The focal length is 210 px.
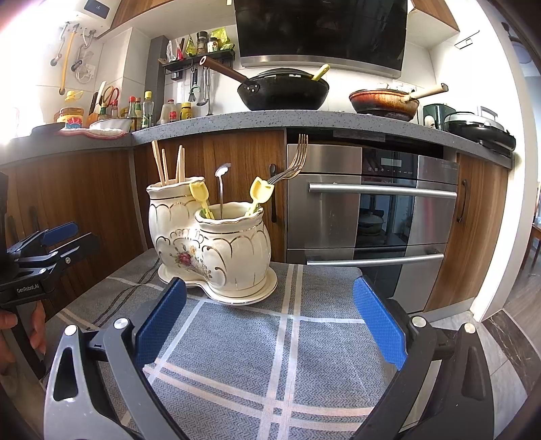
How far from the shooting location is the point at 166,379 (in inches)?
5.36

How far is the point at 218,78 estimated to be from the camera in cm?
92.8

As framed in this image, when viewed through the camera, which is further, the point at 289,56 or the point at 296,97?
the point at 289,56

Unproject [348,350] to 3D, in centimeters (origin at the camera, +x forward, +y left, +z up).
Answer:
(17.0, -8.1, -13.0)

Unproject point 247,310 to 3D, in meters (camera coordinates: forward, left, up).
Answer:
(0.243, 0.026, -0.110)

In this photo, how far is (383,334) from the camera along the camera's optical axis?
70 millimetres

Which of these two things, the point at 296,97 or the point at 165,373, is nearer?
the point at 165,373

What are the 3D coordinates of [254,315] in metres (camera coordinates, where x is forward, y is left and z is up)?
(0.233, 0.016, -0.113)

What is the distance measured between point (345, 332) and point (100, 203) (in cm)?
59.6

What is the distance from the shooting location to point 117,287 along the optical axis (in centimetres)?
26.5

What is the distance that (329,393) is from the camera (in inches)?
4.97

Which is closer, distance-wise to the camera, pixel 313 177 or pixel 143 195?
pixel 313 177

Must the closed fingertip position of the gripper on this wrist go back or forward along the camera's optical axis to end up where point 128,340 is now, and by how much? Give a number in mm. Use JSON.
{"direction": "back", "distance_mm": 74}

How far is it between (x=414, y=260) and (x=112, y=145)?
3.076ft

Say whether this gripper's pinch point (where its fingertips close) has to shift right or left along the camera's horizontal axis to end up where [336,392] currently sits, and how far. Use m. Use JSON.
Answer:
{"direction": "right", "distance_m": 0.057}

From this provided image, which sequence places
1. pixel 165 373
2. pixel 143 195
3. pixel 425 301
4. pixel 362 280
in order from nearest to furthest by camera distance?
pixel 362 280 → pixel 165 373 → pixel 143 195 → pixel 425 301

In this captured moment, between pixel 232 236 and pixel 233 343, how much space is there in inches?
4.54

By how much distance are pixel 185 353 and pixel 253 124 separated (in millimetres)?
474

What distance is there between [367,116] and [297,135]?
0.638 feet

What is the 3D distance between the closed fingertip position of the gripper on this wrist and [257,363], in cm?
10.6

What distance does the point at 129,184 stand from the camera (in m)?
0.539

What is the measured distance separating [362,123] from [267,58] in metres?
0.755

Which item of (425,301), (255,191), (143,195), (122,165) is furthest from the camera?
(425,301)

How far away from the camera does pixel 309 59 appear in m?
0.819

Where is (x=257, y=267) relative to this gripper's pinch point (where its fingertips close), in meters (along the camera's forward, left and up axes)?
(0.100, 0.013, -0.014)

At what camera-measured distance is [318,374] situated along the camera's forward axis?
148 mm

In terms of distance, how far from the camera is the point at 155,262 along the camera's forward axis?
34.8cm
